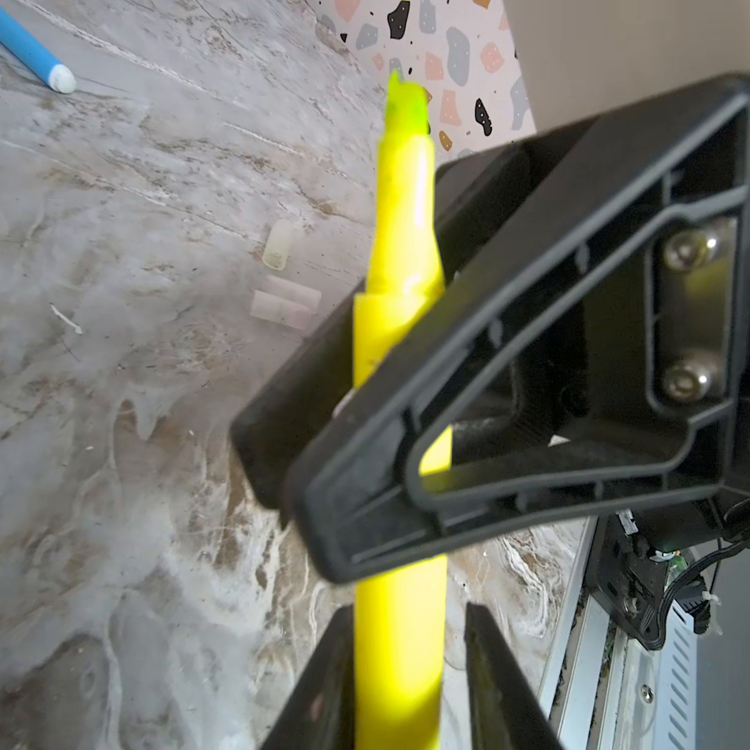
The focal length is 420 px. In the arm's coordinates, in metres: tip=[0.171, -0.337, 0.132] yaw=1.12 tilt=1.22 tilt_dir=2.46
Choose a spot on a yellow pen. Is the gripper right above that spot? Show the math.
Yellow pen: pixel (401, 214)
Going straight down, the gripper lands at: (256, 700)
Gap right in the image ≈ -0.040 m, after correcting for the viewing angle (in raw pixels, the point is right of the landing spot)
Gap up in the image ≈ 0.039 m
Image right, in the arm's axes = (cos(yaw), sin(yaw)) = (cos(1.12), sin(1.12)) = (0.436, 0.900)
Image up, in the arm's axes = (-sin(yaw), cos(yaw)) = (-0.900, 0.436)
Move = gap right × image right + gap up × image up = -0.040 × (0.436, 0.900) + 0.039 × (-0.900, 0.436) = (-0.053, -0.019) m
New position = tip + move = (0.171, -0.337) + (-0.053, -0.019) = (0.118, -0.356) m
Distance to move = √((-0.053)² + (-0.019)²) = 0.056 m
Lined up (within 0.02 m)? 0.056 ≥ 0.02, so no
